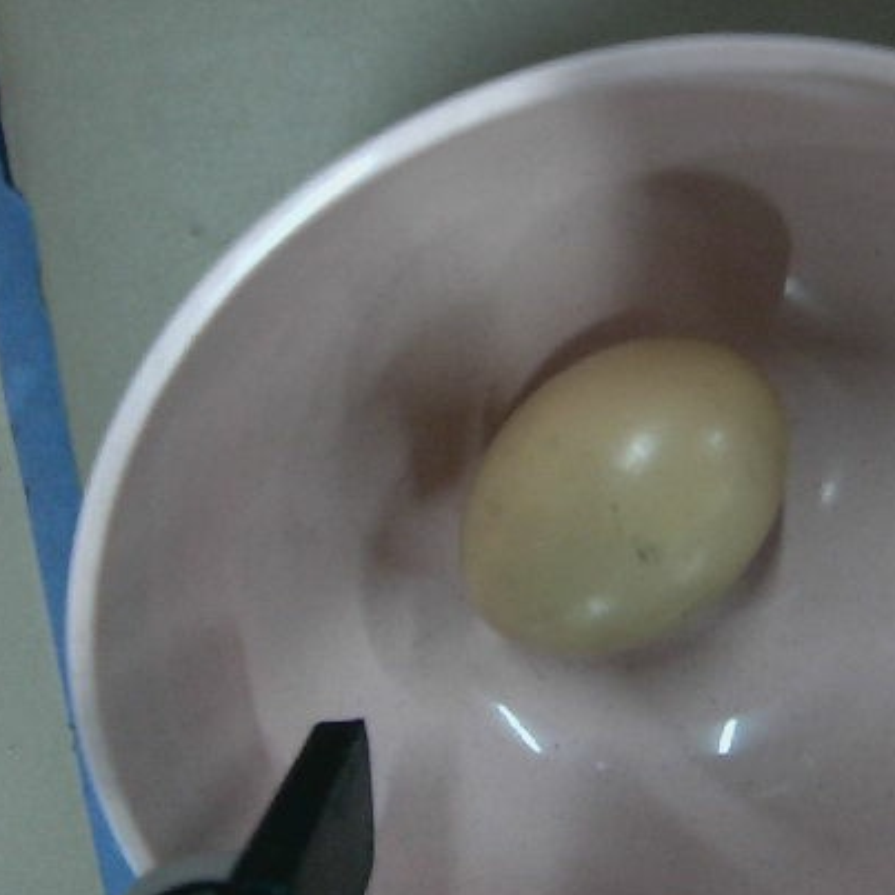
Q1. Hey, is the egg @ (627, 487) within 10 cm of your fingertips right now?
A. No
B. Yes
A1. B

